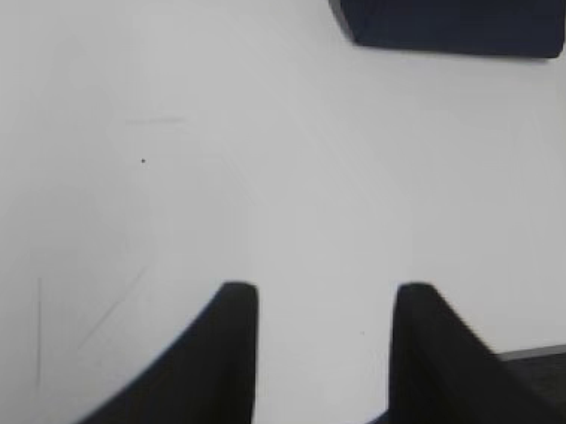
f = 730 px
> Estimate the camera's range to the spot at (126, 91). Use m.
It's roughly 0.424 m from the lens.
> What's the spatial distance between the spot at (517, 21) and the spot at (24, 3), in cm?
Around 29.9 cm, point to point.
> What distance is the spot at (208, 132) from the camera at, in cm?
Maybe 41.5 cm.
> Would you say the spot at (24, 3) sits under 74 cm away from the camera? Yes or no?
yes
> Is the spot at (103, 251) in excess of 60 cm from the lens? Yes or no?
no
